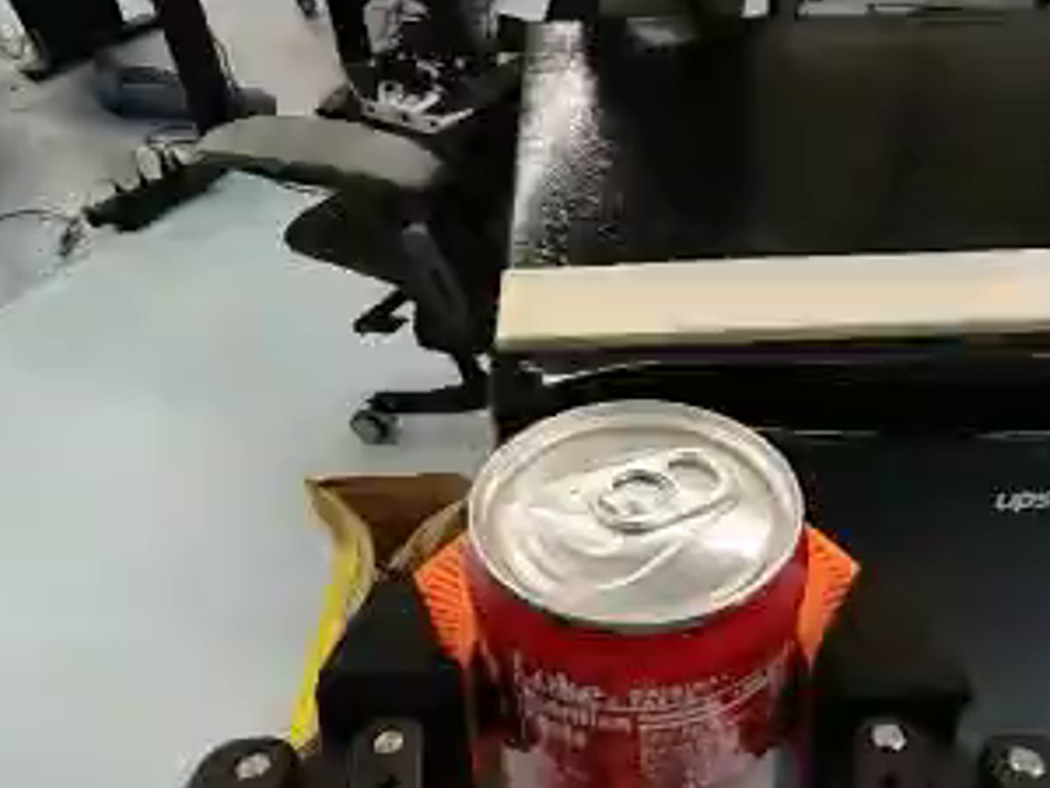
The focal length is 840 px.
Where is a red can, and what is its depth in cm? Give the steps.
Position in the image: (635, 527)
Opposite edges: (502, 682), (785, 682)
Size in the image = 785 - 502 = 283 px
True size ≈ 4.6 cm
Distance = focal length * true size / size in the image = 840 * 4.6 / 283 = 13.7 cm
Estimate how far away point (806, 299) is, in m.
0.34
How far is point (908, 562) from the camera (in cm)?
36.5
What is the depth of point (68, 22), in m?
2.91
